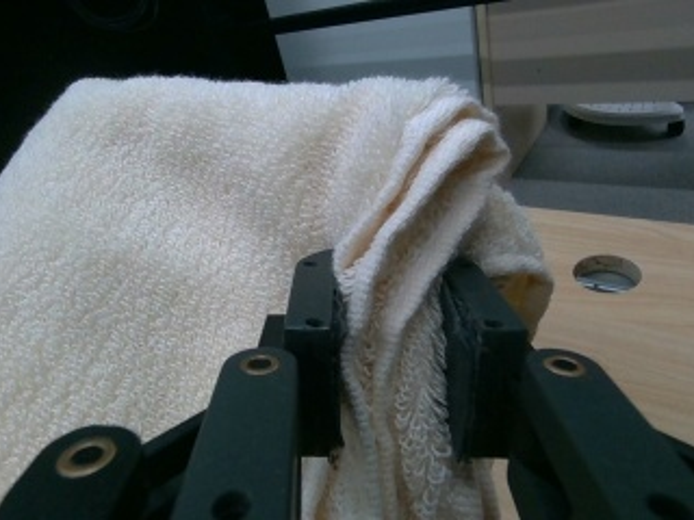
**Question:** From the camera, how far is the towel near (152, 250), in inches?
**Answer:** Estimated at 5.0 inches.

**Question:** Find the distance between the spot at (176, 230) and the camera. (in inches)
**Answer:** Somewhere near 5.1 inches.

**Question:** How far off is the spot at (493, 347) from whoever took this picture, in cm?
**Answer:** It's about 7.4 centimetres away.

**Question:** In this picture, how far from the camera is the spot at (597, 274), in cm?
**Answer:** It's about 39.0 centimetres away.

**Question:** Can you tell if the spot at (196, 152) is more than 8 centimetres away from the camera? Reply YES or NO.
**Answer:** YES

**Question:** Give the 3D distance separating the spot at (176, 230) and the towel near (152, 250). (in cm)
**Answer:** That's roughly 0.8 centimetres.

